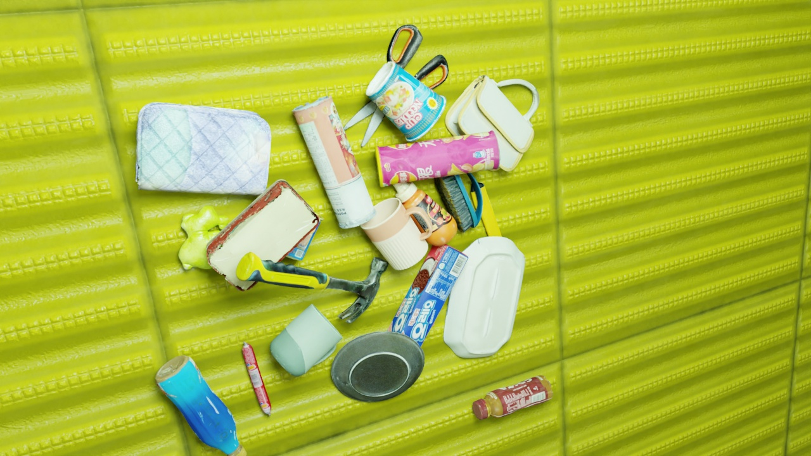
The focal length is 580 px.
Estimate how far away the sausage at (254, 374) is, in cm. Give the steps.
Opposite edges: (244, 342), (268, 415)
Real size across the line of sight: about 13.7 cm
Size in the image = sqrt((268 - 244)^2 + (415 - 342)^2) = 77 px
Depth = focal length * real size / size in the image = 580 * 13.7 / 77 = 103.2 cm
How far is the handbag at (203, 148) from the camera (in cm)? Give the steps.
Opposite edges: (136, 145), (270, 153)
Real size across the line of sight: about 20.6 cm
Size in the image = sqrt((270 - 136)^2 + (153 - 145)^2) = 134 px
Depth = focal length * real size / size in the image = 580 * 20.6 / 134 = 89.2 cm
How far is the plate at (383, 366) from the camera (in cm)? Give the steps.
Opposite edges: (331, 365), (424, 365)
Real size across the line of sight: about 17.3 cm
Size in the image = 424 - 331 = 93 px
Depth = focal length * real size / size in the image = 580 * 17.3 / 93 = 107.9 cm
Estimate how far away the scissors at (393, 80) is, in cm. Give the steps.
Opposite edges: (420, 31), (361, 144)
Real size across the line of sight: about 22.4 cm
Size in the image = sqrt((420 - 361)^2 + (144 - 31)^2) = 127 px
Depth = focal length * real size / size in the image = 580 * 22.4 / 127 = 102.3 cm
